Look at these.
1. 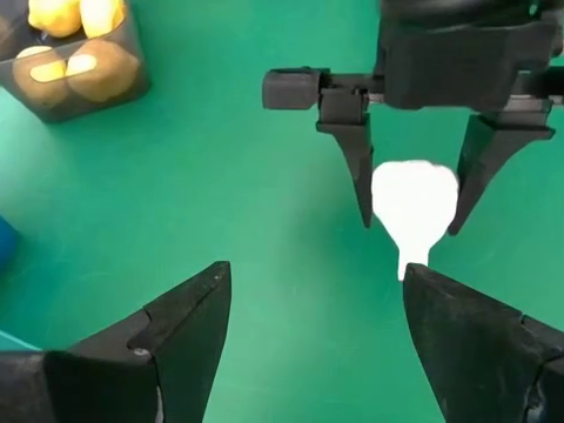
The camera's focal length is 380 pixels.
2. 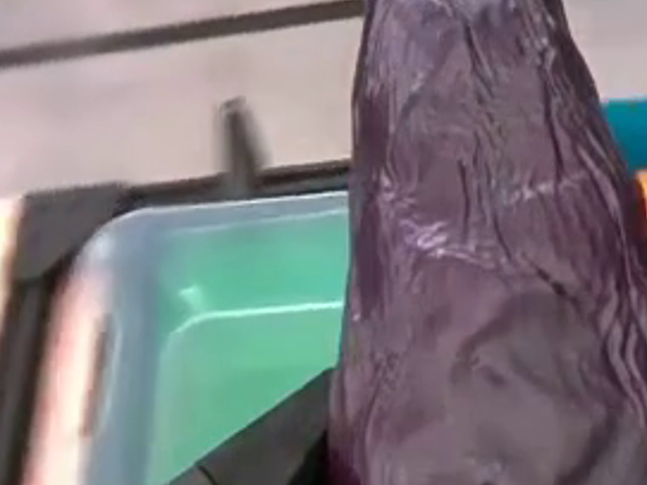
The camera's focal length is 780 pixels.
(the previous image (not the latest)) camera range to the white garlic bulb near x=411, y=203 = 23 centimeters.
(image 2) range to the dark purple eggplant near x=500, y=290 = 8 centimeters.
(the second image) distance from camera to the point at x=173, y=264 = 45 centimeters.
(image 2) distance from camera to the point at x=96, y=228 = 46 centimeters.
